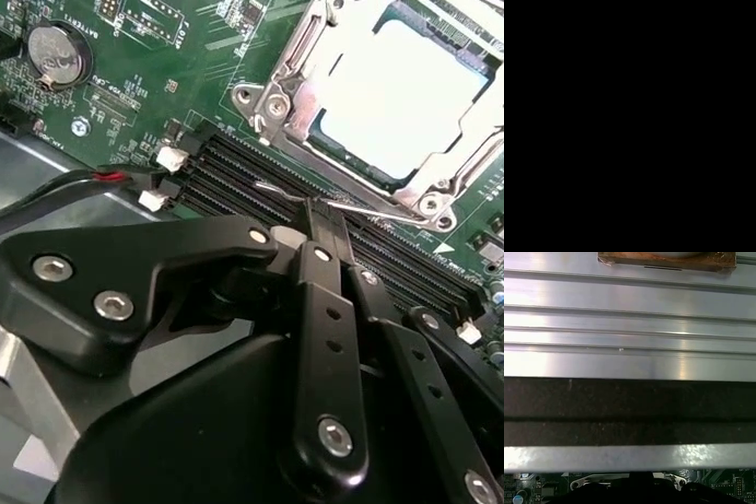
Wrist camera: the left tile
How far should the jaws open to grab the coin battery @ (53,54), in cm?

2.3 cm wide.

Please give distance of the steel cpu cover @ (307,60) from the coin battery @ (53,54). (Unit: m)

Around 0.092 m.

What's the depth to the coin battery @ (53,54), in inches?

It's about 6.1 in away.

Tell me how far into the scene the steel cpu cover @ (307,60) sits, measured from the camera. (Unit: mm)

Around 144 mm.

